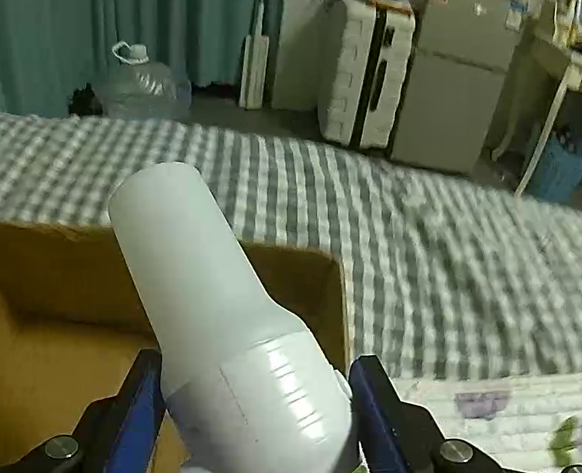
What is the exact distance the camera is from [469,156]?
1.820 metres

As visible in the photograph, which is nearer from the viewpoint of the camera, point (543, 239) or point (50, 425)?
point (50, 425)

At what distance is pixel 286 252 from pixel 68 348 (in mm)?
174

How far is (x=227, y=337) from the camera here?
100 millimetres

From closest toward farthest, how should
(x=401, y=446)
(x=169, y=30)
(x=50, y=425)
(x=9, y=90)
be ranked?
(x=401, y=446) < (x=50, y=425) < (x=9, y=90) < (x=169, y=30)

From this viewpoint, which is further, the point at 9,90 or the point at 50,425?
the point at 9,90

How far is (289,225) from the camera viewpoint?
380mm

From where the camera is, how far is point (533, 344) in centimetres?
32.4

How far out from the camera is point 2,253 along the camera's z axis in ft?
0.732

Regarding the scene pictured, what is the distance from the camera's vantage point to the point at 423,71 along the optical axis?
1576 millimetres

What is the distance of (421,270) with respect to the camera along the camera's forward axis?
37.6cm

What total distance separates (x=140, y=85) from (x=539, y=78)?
1675 millimetres

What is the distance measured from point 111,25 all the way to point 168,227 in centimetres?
219.3

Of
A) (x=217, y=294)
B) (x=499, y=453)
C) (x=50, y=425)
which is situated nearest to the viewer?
(x=217, y=294)

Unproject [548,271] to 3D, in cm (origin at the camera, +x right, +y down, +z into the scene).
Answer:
(25.6, 3.3, 39.3)

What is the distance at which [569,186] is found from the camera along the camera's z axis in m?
1.760

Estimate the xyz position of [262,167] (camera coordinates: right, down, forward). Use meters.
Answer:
(-0.027, -0.066, 0.425)

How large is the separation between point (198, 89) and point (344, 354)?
2159 mm

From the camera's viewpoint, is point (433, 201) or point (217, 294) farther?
point (433, 201)

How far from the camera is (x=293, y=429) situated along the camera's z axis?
91 mm

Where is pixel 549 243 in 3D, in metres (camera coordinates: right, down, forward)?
(0.282, 0.006, 0.431)

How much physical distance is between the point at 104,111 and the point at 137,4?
77.0 cm

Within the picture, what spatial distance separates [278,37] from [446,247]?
5.955ft
